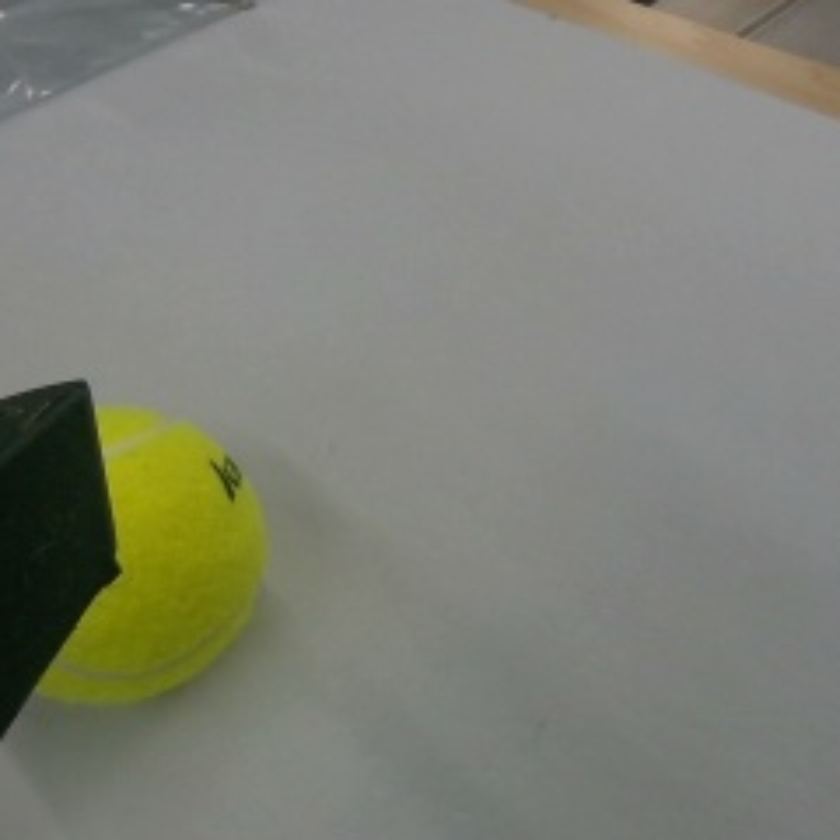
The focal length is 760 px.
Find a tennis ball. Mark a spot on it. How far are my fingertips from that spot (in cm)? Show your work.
Where the fingertips would meet: pixel (489, 464), depth ≈ 11.2 cm
Tennis ball: pixel (166, 621), depth ≈ 15.2 cm
Ahead = object depth − fingertip depth = 15.2 − 11.2 = 4.0 cm
Right of the fingertips ≈ -6.1 cm
Down from the fingertips ≈ 3.4 cm
Total distance = √(ahead² + right² + down²) = √(4.0² + (-6.1)² + 3.4²) = 8.0 cm
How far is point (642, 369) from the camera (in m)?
0.26
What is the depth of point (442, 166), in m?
0.34
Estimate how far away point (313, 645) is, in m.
0.20
